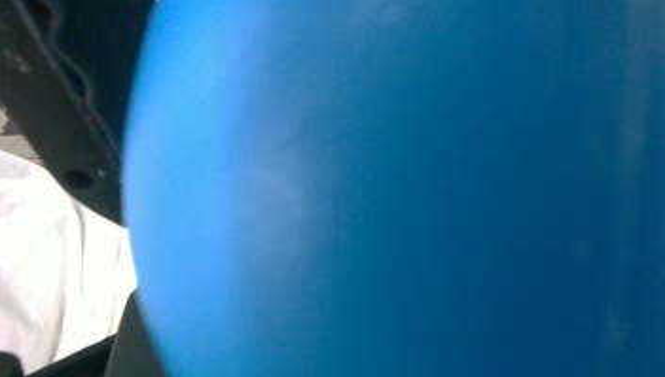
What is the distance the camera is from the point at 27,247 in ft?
1.121

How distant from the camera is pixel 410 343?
4.4cm

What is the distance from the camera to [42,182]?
388 millimetres

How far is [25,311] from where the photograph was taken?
318 millimetres

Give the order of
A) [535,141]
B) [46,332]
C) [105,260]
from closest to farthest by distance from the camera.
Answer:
1. [535,141]
2. [46,332]
3. [105,260]

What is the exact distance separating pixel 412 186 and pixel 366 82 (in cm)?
1.2

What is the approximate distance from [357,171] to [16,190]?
1.409ft

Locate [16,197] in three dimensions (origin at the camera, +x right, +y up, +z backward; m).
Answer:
(-0.277, -0.008, -0.362)

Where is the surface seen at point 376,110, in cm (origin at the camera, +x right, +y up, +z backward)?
(0.4, 0.8, -4.2)

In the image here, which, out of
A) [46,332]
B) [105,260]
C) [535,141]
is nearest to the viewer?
[535,141]

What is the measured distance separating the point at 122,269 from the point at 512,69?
16.94 inches

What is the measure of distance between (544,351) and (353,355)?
2.0cm

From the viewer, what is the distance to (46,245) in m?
0.352

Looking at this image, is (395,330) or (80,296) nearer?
(395,330)

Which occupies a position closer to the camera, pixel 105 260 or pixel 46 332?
pixel 46 332

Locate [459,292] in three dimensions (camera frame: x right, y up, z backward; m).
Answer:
(0.013, -0.011, -0.043)

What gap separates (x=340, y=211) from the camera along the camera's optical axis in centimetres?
4.4

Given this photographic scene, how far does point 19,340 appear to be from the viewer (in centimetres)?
31.0

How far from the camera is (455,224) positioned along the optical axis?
0.137 feet

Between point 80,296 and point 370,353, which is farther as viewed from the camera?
point 80,296

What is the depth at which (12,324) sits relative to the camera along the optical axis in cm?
30.8
